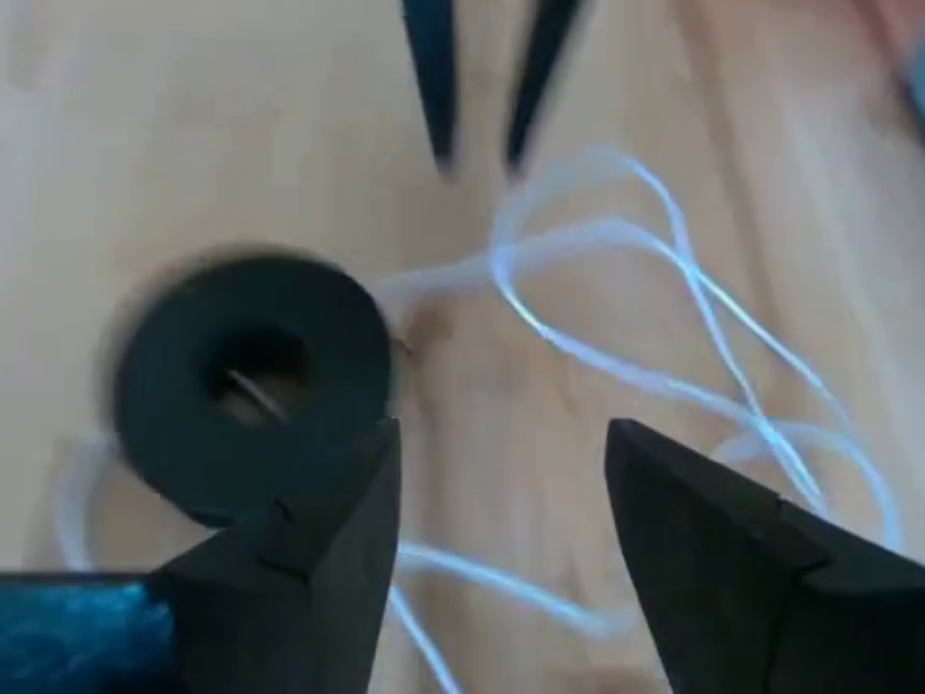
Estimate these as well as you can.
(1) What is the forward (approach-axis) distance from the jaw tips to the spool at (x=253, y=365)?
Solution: 4.9 centimeters
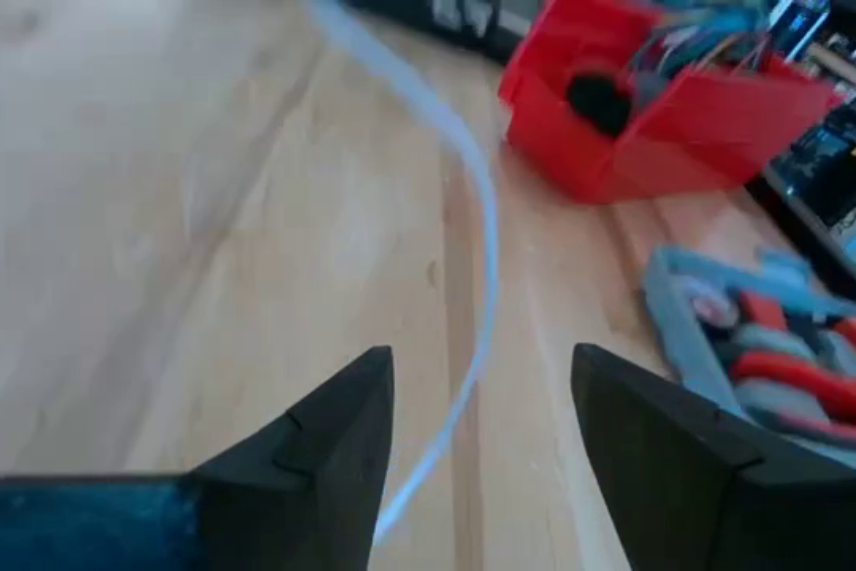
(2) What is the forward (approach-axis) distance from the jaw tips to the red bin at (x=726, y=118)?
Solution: 24.9 centimeters
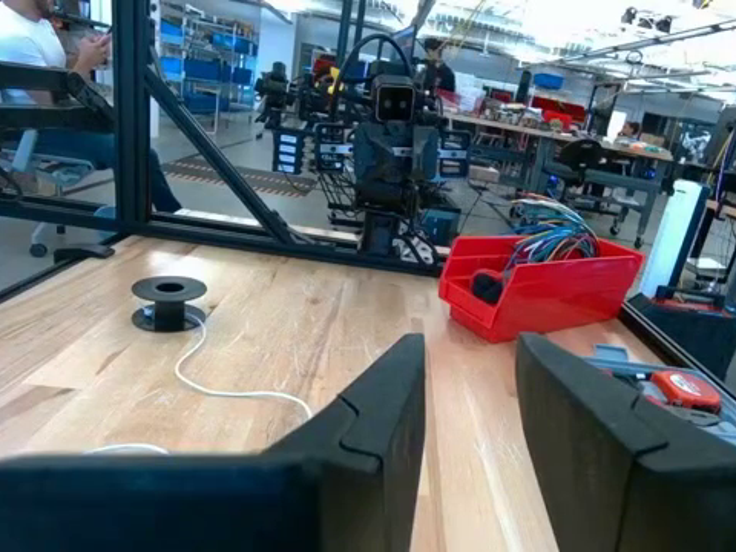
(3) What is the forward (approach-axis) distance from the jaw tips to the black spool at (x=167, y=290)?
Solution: 34.5 centimeters
